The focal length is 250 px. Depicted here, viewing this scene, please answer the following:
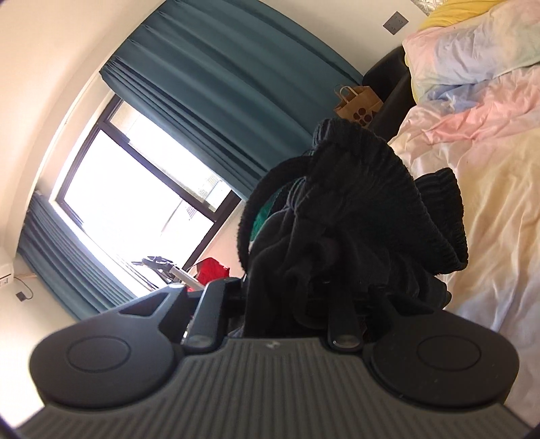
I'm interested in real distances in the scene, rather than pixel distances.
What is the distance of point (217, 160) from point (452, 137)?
1.438 metres

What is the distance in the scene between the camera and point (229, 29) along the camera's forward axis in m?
1.570

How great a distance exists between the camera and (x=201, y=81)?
160.7 centimetres

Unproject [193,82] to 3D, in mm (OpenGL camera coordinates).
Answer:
(-590, 919, -1592)

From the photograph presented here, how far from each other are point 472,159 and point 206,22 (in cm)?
204.4

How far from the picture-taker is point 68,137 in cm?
156.5

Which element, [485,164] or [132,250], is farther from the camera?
[132,250]

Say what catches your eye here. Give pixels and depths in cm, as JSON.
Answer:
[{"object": "bed", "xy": [489, 176], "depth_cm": 31.5}]

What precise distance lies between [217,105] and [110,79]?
38.26 inches

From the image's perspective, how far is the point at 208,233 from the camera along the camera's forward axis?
1908 millimetres

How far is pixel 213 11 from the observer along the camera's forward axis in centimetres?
154.1

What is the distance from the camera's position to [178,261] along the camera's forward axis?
2.008m

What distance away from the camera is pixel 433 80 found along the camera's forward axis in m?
0.627

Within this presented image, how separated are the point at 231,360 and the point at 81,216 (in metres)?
2.572

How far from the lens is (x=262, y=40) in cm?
161.9

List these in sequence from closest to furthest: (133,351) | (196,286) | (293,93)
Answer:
1. (133,351)
2. (196,286)
3. (293,93)

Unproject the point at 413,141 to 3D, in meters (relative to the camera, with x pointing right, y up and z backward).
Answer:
(0.377, 0.184, -0.593)

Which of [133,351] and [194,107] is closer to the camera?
[133,351]
